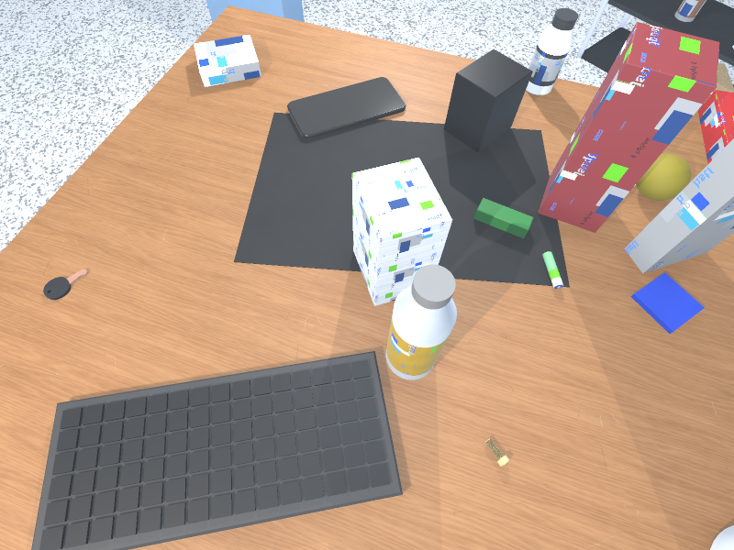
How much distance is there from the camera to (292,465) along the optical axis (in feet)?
1.210

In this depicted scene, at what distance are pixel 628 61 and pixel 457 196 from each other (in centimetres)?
22.7

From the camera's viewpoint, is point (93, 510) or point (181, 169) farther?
point (181, 169)

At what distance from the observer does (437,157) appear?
576 millimetres

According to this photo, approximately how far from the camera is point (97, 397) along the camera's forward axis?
39.8cm

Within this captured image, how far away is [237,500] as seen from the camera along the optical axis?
0.355 m

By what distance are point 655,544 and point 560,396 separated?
0.135 m

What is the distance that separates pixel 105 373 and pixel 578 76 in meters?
1.964

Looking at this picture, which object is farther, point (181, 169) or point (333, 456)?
point (181, 169)

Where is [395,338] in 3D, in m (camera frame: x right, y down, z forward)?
(0.024, 0.054, 0.360)

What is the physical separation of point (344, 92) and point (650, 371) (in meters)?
0.526

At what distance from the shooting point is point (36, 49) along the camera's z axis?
5.796 ft

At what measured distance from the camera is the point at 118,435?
37.8 centimetres

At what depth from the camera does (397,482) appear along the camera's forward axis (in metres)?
0.366

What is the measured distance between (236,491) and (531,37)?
6.975 ft

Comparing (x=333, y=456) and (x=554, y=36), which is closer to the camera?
(x=333, y=456)

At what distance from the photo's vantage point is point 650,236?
0.465m

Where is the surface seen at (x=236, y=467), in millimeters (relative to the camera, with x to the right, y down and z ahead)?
(-114, 167, 370)

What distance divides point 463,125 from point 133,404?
50.2cm

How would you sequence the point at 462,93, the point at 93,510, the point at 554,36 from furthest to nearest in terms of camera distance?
the point at 554,36
the point at 462,93
the point at 93,510

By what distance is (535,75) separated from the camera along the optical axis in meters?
0.623

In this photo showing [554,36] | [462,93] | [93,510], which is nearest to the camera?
[93,510]

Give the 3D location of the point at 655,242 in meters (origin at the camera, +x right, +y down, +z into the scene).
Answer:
(0.313, -0.035, 0.462)
